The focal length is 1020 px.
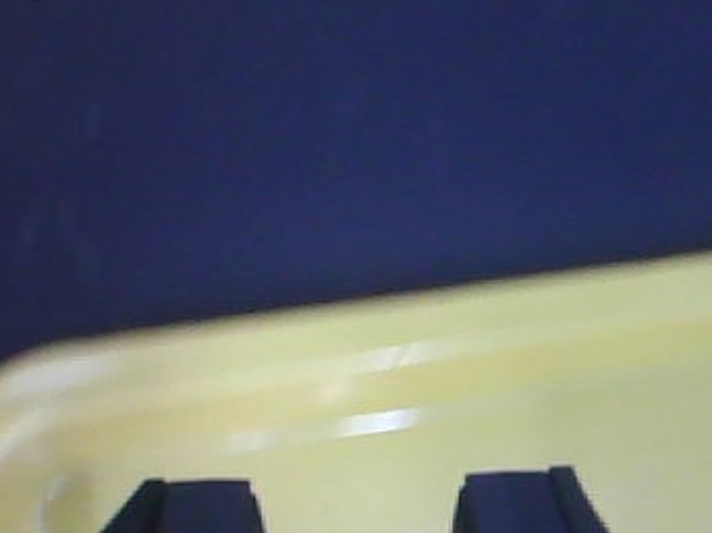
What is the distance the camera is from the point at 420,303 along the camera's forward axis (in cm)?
23.1

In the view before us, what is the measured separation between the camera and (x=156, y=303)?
248mm

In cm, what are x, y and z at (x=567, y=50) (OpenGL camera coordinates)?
(6.0, 6.1, -29.0)

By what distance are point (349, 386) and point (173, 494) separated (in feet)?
0.42

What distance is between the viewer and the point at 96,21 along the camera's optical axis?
26.0cm

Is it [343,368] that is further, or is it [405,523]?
[405,523]

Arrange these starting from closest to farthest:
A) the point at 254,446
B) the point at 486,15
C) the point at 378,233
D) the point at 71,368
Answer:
the point at 71,368, the point at 254,446, the point at 378,233, the point at 486,15

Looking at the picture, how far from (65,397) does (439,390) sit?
89 mm

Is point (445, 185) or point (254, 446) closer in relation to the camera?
point (254, 446)

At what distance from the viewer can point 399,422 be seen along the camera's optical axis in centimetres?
25.5

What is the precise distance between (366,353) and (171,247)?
0.196 ft

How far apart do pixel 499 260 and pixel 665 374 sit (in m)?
0.06

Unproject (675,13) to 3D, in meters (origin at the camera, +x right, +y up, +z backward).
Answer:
(0.093, 0.074, -0.301)

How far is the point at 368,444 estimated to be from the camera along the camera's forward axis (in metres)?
0.25

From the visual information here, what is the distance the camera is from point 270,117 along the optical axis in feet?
0.87

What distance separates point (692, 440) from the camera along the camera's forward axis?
0.28 metres

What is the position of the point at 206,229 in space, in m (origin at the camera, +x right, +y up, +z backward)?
(-0.037, 0.009, -0.255)

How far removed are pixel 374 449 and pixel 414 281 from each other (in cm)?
4.5

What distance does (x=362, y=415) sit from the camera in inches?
9.86

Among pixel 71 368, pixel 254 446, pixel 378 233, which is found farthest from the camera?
pixel 378 233

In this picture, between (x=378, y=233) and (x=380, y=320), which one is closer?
(x=380, y=320)

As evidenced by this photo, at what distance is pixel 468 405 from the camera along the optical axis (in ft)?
0.85
